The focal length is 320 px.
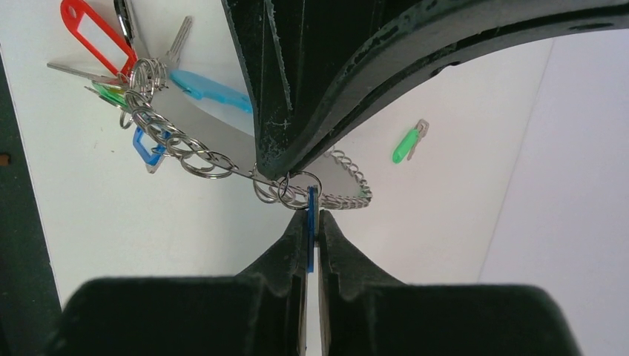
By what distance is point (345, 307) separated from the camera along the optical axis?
42mm

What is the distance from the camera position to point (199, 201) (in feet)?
0.85

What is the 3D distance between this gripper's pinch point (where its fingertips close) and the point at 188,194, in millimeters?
143

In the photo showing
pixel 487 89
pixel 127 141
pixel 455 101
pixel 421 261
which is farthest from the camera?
pixel 421 261

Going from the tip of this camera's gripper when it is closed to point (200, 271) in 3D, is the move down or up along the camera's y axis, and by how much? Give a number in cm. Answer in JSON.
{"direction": "down", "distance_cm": 6.6}

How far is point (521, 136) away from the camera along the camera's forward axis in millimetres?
583

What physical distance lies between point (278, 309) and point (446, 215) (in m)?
0.52

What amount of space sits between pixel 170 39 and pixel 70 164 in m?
0.10

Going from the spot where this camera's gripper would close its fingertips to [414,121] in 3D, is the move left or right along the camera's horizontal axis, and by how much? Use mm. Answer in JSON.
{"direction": "right", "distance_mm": 119}

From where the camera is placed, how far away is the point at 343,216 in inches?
14.47

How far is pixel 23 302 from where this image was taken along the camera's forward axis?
0.22m

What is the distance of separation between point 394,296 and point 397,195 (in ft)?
1.30

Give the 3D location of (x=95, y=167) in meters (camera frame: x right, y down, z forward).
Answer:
(-0.146, -0.007, 0.208)

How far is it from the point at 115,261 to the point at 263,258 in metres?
0.20

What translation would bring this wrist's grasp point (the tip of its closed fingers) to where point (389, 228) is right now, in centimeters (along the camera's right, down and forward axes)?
(10.0, 5.0, 28.2)

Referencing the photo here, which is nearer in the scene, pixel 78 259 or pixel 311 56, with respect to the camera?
pixel 311 56

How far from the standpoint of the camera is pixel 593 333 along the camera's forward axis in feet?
1.79

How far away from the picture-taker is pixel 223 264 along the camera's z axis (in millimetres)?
294

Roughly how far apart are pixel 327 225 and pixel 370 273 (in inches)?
1.66

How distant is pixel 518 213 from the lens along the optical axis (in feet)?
2.02

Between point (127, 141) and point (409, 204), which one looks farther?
point (409, 204)

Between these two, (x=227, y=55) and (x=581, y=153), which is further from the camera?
(x=581, y=153)

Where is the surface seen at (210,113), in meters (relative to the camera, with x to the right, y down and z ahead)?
(-0.079, -0.048, 0.236)

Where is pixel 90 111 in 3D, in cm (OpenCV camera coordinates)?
(-14.2, -4.2, 19.7)

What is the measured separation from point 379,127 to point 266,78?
0.845 feet

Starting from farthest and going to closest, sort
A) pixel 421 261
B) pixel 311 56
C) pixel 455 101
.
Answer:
pixel 421 261 → pixel 455 101 → pixel 311 56

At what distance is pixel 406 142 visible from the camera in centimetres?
38.3
